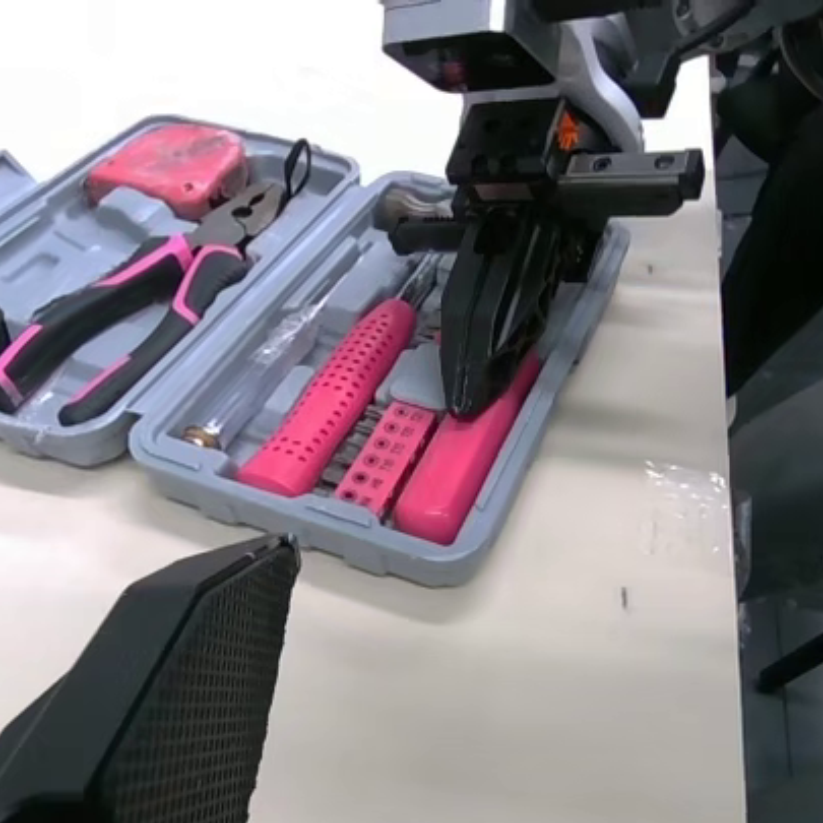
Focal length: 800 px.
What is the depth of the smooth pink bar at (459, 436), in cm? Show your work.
Actual span ≈ 2.1 cm
Edge pixels: (439, 425), (496, 457)
Span in pixels = √((496 - 439)² + (457 - 425)²) = 65 px
Depth = focal length · actual span / span in pixels = 800 · 2.1 / 65 = 25.8 cm
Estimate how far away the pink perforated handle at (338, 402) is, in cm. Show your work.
Actual span ≈ 2.1 cm
Edge pixels: (311, 381), (358, 418)
Span in pixels = √((358 - 311)² + (418 - 381)²) = 60 px
Depth = focal length · actual span / span in pixels = 800 · 2.1 / 60 = 28.0 cm
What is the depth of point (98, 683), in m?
0.06
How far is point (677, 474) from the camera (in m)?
0.27
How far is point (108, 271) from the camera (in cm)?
31.0
